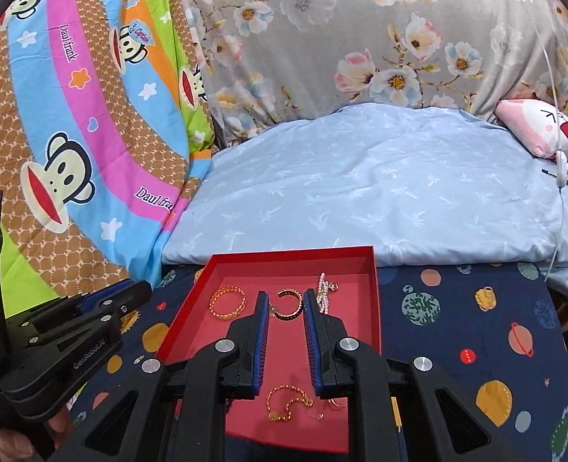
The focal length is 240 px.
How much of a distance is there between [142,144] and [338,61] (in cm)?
77.1

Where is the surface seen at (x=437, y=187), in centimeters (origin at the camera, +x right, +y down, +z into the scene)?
(30.0, -8.7, 40.4)

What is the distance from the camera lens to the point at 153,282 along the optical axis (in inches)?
16.64

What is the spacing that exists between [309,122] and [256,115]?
0.257m

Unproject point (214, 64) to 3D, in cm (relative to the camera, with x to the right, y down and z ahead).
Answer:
(-31.0, -74.4, 86.4)

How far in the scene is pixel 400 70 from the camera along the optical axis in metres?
0.724

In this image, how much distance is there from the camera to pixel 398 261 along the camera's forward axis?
30.4 centimetres

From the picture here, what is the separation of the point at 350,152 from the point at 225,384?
66.4cm

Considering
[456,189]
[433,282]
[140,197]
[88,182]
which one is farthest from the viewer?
[140,197]

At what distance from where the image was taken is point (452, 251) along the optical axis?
0.275 meters

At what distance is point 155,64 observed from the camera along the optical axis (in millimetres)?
603

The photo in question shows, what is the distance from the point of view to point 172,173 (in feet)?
1.972

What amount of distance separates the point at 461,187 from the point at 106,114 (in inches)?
34.31

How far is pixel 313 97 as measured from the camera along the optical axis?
92.4 centimetres

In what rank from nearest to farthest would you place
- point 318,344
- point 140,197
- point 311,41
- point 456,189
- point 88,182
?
1. point 318,344
2. point 456,189
3. point 88,182
4. point 140,197
5. point 311,41

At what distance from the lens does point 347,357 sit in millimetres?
69

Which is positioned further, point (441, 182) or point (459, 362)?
point (441, 182)

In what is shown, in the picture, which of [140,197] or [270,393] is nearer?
[270,393]

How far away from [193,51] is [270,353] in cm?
105.1

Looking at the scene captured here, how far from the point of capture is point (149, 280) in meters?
0.420

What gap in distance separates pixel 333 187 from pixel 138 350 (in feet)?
1.525

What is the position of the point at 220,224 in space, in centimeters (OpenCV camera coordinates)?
(-12.4, -1.3, 46.3)

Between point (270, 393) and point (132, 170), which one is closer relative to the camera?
point (270, 393)
